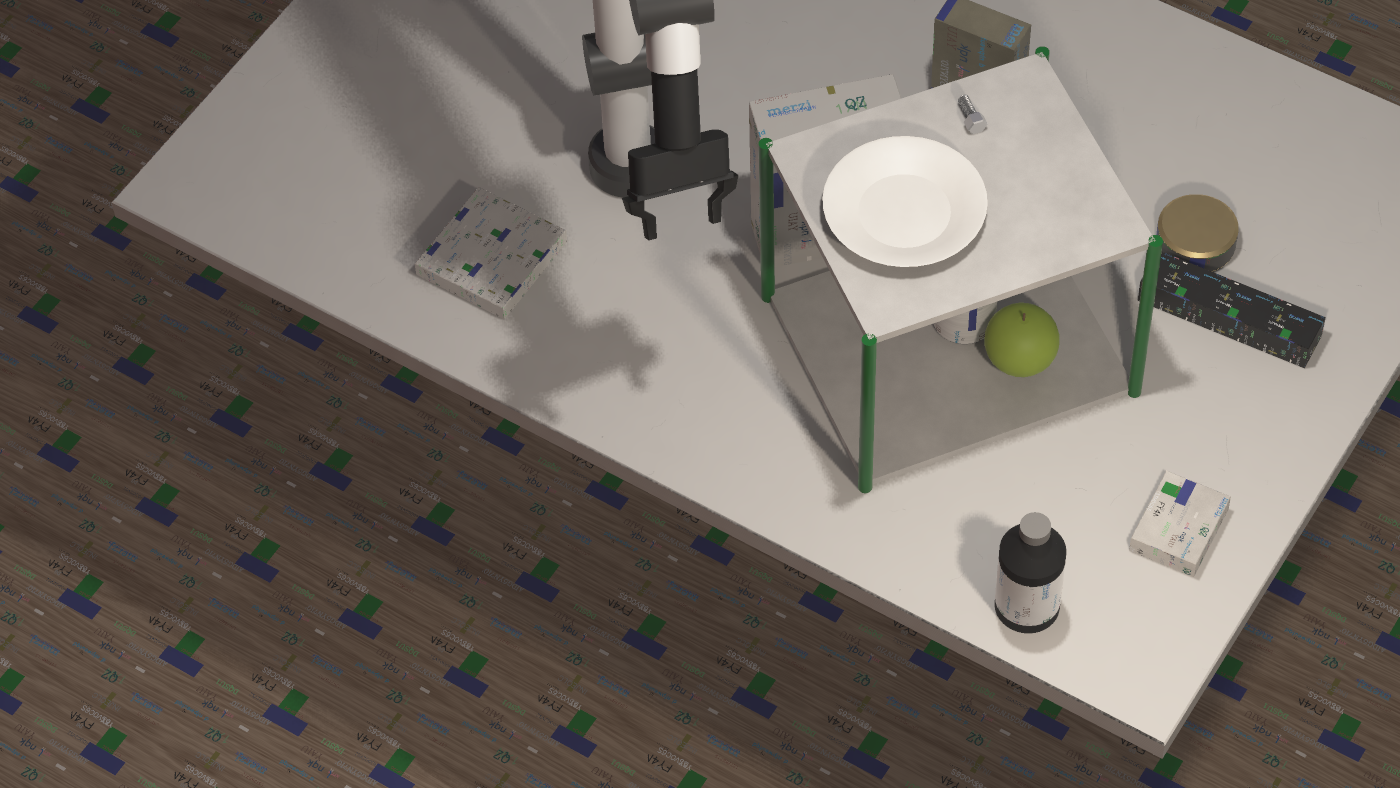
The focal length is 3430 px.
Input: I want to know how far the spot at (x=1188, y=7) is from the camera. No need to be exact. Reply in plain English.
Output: Somewhere near 4.7 meters.
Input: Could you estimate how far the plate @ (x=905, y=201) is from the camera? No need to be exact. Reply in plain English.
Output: Its depth is about 3.4 meters.
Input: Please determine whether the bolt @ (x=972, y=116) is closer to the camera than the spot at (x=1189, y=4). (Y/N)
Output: Y
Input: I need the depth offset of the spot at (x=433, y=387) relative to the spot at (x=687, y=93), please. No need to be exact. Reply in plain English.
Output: Something like 1.2 meters.
